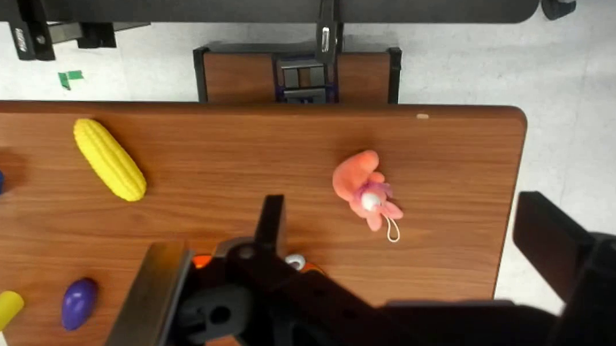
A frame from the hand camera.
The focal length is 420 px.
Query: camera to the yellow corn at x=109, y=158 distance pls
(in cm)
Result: 42.7 cm
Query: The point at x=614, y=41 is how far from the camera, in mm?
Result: 1022 mm
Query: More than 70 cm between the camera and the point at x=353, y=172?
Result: No
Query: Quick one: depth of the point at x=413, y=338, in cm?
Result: 7.6 cm
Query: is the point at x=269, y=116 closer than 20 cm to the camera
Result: No
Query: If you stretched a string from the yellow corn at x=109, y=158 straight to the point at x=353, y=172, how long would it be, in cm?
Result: 24.1 cm
